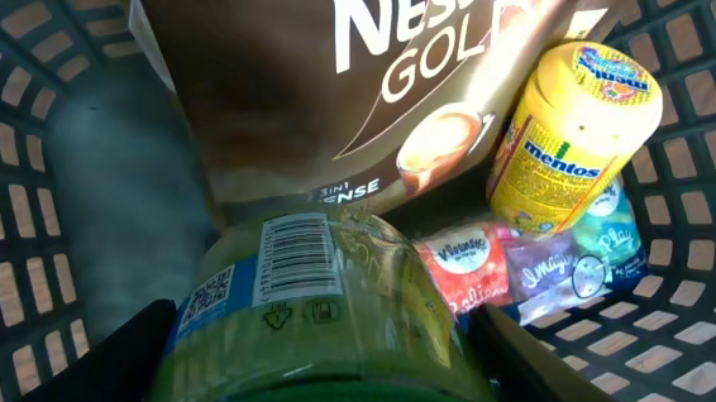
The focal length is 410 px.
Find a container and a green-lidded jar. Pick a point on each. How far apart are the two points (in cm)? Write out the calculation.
Container: pixel (588, 111), depth ≈ 17.4 cm
Green-lidded jar: pixel (316, 324), depth ≈ 6.5 cm
Difference across the image ≈ 12.5 cm
Depth difference = 17.4 − 6.5 = 10.9 cm
Total distance = √(difference across the image² + depth difference²) = √(12.5² + 10.9²) = 16.6 cm
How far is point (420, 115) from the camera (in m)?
0.174
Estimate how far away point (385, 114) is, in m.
0.154
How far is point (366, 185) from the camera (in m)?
0.176
